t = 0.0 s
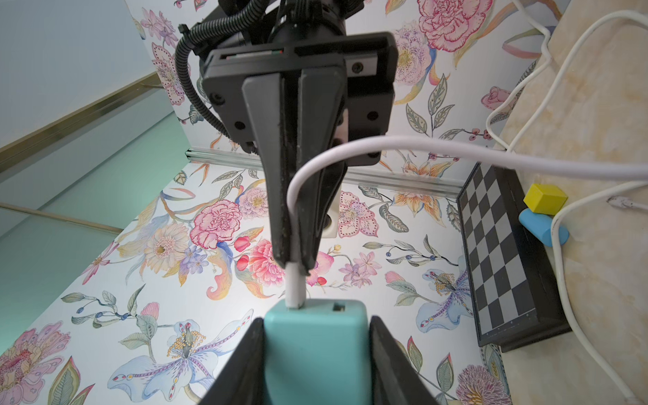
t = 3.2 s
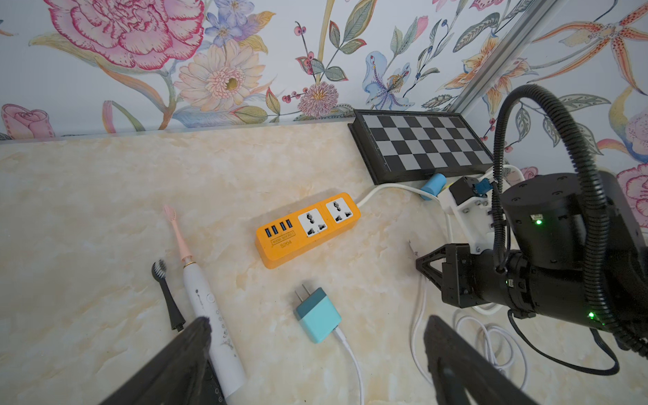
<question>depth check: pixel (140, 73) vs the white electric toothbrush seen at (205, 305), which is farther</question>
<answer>Pixel (140, 73).</answer>
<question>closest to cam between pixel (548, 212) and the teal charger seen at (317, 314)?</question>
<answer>Pixel (548, 212).</answer>
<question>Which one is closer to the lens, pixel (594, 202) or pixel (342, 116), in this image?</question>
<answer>Pixel (594, 202).</answer>
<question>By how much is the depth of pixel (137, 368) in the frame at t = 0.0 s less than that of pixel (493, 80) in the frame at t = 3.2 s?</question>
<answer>0.189 meters.</answer>
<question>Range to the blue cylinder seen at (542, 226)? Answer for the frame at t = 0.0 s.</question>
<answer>0.323 meters.</answer>
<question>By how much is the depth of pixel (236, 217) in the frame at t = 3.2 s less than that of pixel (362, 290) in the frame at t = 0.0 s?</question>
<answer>0.199 meters.</answer>
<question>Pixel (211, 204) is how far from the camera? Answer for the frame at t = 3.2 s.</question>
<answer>0.332 meters.</answer>
